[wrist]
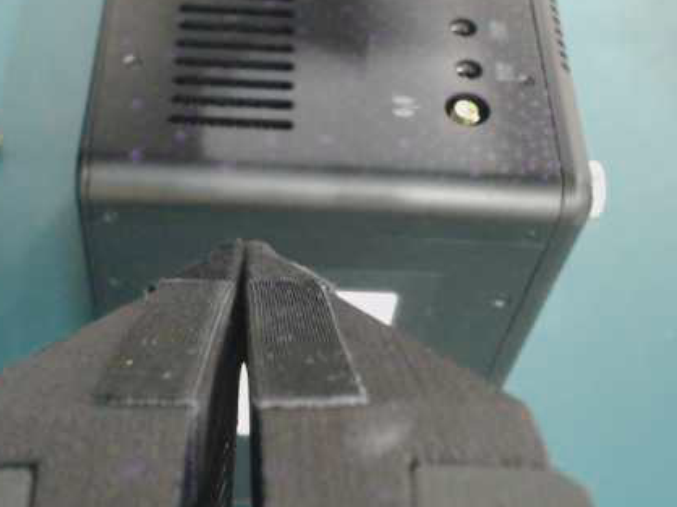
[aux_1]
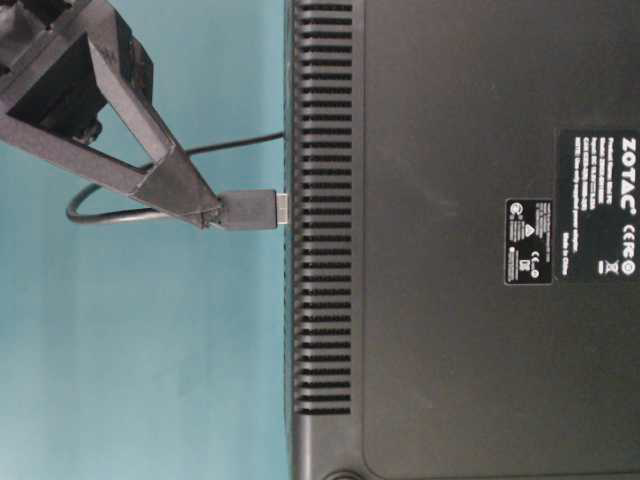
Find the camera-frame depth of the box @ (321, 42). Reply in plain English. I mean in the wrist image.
The estimated depth of the box @ (321, 42) from the camera is 25.4 cm.
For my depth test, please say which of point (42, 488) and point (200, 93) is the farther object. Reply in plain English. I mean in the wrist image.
Of point (42, 488) and point (200, 93), the more distant from the viewpoint is point (200, 93).
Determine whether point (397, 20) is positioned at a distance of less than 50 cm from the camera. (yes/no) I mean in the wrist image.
yes
